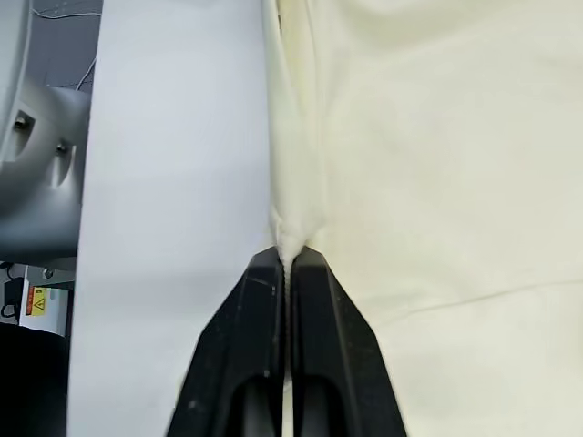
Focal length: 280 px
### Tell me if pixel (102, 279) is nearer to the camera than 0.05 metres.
no

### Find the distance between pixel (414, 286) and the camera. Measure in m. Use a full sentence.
Pixel (414, 286) sits 0.100 metres from the camera.

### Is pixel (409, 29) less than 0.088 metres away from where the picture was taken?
no

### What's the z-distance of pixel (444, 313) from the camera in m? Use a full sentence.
From the look of it, pixel (444, 313) is 0.099 metres from the camera.

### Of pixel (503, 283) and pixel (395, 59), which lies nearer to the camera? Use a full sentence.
In the comparison between pixel (503, 283) and pixel (395, 59), the closer to the camera is pixel (503, 283).

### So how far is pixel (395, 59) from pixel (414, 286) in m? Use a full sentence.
From pixel (395, 59) to pixel (414, 286) it is 0.103 metres.

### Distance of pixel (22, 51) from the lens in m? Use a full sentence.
Along the camera's viewing axis, pixel (22, 51) is 0.116 metres out.

